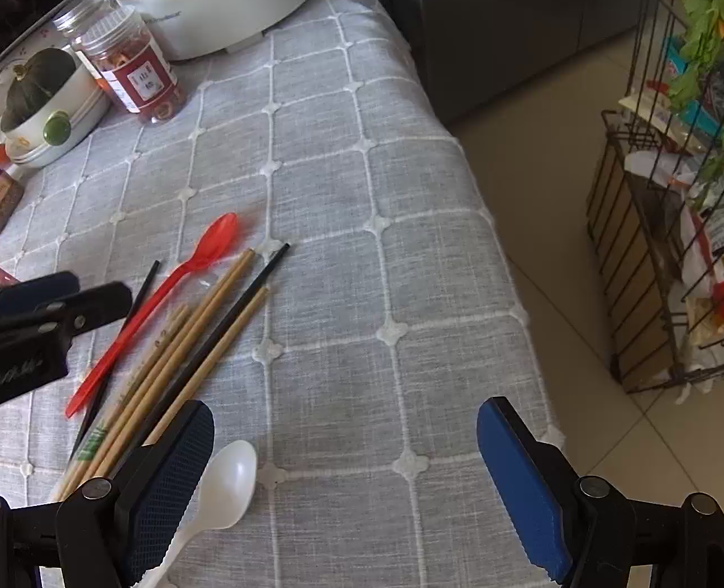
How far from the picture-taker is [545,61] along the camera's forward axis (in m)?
0.650

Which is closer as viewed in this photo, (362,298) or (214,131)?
(362,298)

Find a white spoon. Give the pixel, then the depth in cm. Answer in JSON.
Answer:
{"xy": [228, 487], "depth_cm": 20.0}

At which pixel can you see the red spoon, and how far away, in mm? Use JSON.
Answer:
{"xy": [216, 235], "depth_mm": 265}

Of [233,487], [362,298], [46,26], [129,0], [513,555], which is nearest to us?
[513,555]

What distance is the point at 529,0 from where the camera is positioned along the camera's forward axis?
0.509 m

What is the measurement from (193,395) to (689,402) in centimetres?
61.1

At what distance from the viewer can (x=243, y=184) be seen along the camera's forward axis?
0.965 ft

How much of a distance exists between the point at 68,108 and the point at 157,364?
32.0 cm

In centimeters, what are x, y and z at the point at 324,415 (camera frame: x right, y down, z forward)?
(-2.0, 6.4, 21.1)

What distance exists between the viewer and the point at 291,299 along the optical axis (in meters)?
0.245

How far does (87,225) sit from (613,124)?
56.7 centimetres

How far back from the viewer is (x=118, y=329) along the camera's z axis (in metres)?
0.261

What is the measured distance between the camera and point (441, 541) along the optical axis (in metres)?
0.168

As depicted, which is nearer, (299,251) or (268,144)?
(299,251)

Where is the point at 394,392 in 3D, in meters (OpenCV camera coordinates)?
(0.017, 0.051, 0.208)

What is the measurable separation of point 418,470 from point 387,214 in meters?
0.153

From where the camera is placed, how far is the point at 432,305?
0.224 m

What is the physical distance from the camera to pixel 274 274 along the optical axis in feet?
0.836
